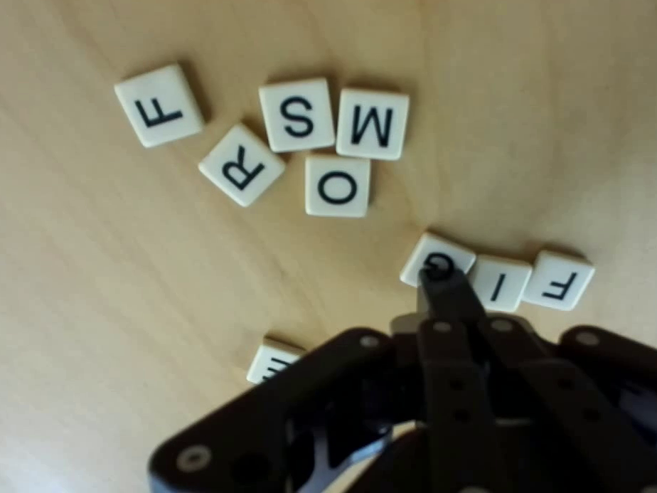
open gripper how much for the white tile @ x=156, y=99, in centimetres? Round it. 2 centimetres
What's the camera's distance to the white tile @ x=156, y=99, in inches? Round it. 6 inches
